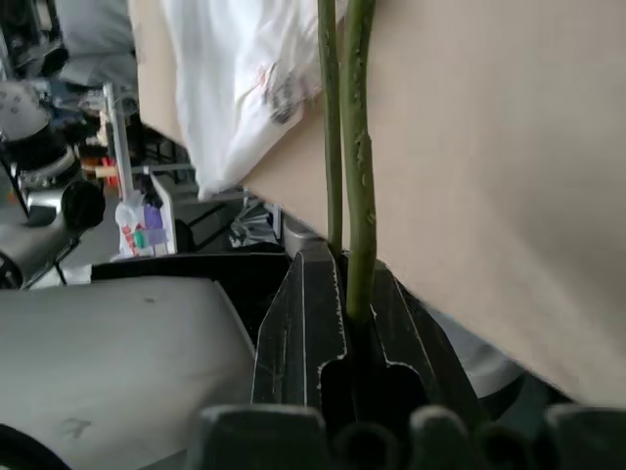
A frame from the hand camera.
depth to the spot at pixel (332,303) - 7 centimetres
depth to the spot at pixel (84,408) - 23 centimetres
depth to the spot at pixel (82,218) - 46 centimetres
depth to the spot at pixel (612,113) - 10 centimetres
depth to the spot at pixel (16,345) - 25 centimetres
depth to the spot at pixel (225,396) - 26 centimetres
